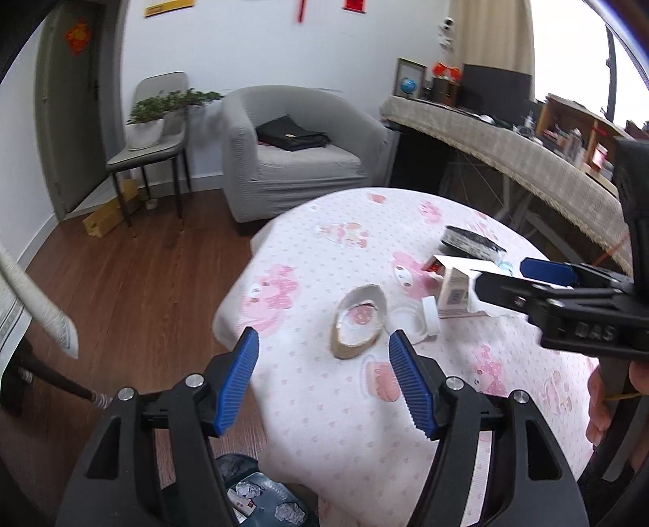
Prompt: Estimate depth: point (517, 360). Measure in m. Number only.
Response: 0.16

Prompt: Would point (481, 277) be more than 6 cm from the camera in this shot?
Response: Yep.

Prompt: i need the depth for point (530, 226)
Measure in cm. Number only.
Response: 88

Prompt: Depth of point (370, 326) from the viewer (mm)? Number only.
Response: 185

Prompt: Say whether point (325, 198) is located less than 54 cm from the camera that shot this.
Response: Yep.

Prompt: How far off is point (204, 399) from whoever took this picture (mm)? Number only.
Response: 67

